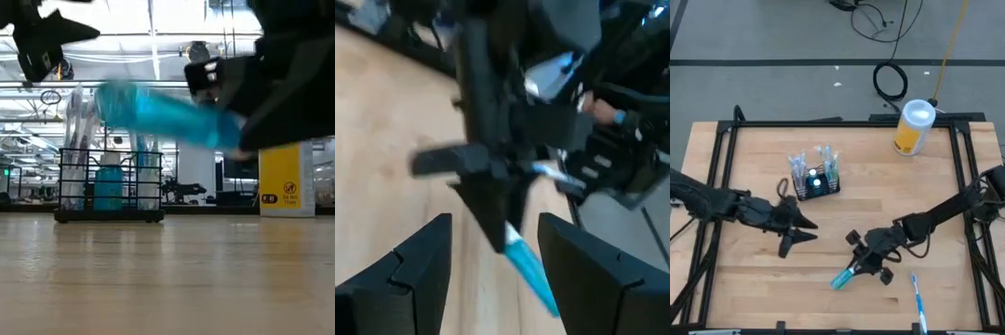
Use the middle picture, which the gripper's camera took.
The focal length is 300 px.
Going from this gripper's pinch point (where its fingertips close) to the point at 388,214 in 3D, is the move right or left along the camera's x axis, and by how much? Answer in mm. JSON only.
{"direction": "left", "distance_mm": 119}

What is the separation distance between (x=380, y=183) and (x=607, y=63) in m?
0.474

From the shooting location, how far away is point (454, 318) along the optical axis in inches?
10.86

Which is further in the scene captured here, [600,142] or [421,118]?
[600,142]

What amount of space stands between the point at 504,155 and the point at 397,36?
1.399 ft

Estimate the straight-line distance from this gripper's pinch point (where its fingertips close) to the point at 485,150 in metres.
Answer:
0.108

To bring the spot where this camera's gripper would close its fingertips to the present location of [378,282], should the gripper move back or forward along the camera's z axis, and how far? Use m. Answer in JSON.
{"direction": "back", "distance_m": 0.052}

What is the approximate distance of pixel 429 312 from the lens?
7.1 cm

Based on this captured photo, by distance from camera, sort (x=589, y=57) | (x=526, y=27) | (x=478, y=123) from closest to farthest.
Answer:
(x=526, y=27)
(x=478, y=123)
(x=589, y=57)

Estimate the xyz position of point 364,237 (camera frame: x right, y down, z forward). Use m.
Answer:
(-0.135, 0.069, 0.279)

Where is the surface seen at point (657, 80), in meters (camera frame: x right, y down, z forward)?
(0.587, -0.333, 1.229)

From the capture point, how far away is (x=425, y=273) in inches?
2.55

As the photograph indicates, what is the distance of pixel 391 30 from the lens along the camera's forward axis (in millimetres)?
542

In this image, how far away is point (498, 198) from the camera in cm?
25.6

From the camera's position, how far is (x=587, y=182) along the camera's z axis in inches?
30.99

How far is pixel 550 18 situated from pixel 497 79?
2.78 inches

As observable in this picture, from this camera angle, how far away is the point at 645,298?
56mm

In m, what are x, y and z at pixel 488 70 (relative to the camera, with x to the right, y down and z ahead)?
(-0.012, -0.080, 0.250)

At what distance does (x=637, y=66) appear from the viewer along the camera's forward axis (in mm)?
1267

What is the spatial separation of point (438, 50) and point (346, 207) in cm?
41.1

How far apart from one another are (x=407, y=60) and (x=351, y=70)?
0.133 metres

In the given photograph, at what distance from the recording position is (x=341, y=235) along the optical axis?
10.58 inches

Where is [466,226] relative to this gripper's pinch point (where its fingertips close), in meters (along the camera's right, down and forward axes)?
(-0.040, 0.051, 0.249)

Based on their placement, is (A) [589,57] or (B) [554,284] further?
(A) [589,57]

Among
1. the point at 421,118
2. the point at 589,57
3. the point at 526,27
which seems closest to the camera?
the point at 526,27

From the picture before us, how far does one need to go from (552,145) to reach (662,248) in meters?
2.494

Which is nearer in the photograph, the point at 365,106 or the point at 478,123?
the point at 478,123
